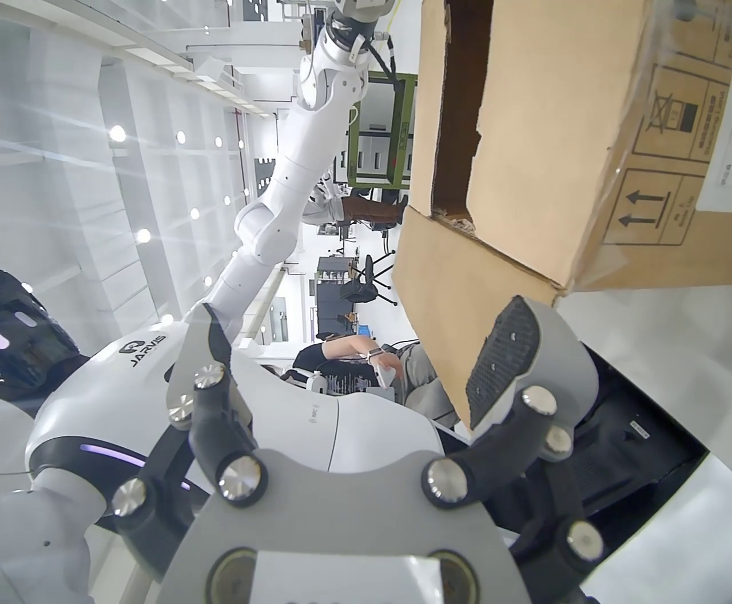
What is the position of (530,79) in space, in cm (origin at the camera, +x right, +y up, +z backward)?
(9.4, 11.3, -13.2)

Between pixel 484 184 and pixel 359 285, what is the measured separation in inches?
145.11

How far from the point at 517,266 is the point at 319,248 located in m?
6.020

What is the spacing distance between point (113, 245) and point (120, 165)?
3.951 ft

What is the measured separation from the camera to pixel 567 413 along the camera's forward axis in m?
0.070

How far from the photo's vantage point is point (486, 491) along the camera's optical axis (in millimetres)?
54

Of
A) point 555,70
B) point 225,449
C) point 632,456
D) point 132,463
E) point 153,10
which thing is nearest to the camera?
point 225,449

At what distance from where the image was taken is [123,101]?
376.8cm

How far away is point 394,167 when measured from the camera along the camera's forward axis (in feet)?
6.099

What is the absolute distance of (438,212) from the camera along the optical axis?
291 millimetres

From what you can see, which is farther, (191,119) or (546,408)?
(191,119)

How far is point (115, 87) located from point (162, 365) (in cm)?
549.0

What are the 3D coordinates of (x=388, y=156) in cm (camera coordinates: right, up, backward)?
(25.4, 101.2, -198.2)

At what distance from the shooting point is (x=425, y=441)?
45.9 cm

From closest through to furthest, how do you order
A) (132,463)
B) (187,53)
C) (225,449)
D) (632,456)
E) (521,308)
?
1. (225,449)
2. (521,308)
3. (132,463)
4. (632,456)
5. (187,53)

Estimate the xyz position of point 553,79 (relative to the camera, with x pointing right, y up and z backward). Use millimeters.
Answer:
(95, 101, -117)

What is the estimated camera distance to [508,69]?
148 millimetres

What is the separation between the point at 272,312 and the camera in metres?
6.347

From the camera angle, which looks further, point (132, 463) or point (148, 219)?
point (148, 219)

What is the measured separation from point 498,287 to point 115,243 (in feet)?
17.258

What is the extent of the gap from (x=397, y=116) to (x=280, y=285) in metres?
5.128

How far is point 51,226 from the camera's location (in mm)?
3117

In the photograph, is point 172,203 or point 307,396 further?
point 172,203
